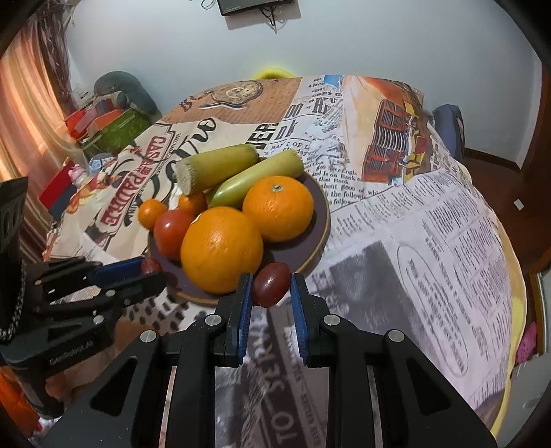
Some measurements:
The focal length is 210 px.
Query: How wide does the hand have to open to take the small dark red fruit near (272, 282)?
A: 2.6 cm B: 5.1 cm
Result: A
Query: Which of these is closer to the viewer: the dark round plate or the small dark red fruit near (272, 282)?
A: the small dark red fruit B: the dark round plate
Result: A
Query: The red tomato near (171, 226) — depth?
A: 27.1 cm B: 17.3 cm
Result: B
